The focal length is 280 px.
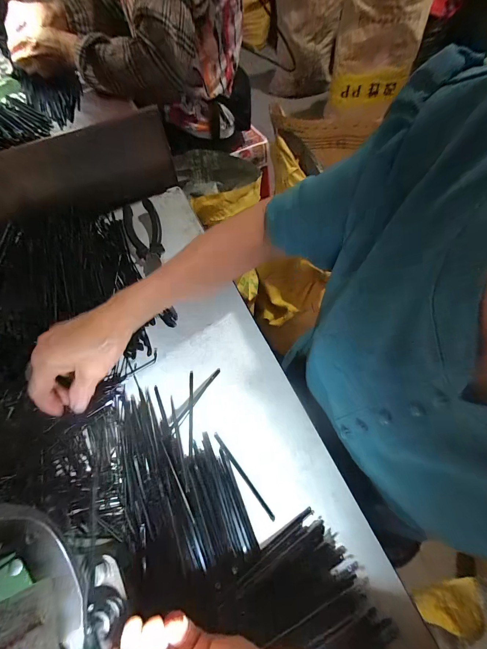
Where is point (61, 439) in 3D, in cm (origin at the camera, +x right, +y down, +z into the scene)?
(-20.3, 12.8, 31.4)

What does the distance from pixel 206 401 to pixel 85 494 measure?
0.502ft

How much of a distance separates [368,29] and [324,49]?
51.6cm

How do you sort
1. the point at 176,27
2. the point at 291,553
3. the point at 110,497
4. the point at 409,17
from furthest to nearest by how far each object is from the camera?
1. the point at 409,17
2. the point at 176,27
3. the point at 110,497
4. the point at 291,553

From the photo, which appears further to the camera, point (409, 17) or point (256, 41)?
point (256, 41)

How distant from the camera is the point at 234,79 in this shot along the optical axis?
2.551 ft

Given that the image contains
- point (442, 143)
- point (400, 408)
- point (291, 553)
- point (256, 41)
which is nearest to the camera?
point (442, 143)

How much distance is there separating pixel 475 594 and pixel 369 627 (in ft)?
0.296

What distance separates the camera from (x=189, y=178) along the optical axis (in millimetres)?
769

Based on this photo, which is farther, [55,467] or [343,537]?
[55,467]

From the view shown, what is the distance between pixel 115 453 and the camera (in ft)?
1.019

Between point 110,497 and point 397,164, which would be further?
point 110,497

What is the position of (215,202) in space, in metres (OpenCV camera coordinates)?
(-0.050, -0.220, 0.511)

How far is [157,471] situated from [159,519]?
0.138 ft

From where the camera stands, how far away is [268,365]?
1.126 feet

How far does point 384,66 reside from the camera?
4.663 feet

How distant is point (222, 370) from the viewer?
1.127 ft

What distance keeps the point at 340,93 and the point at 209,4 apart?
4.226ft

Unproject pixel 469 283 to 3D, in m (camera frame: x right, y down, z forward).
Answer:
(0.133, -0.024, 0.165)

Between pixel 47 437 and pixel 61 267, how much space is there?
223 millimetres

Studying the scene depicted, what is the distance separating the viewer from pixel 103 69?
592 millimetres

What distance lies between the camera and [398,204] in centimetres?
20.3

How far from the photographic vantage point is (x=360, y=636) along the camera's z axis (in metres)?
0.234
